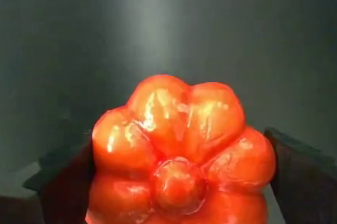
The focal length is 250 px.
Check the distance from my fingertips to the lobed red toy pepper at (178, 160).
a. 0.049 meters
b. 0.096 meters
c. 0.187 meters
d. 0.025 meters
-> d. 0.025 meters
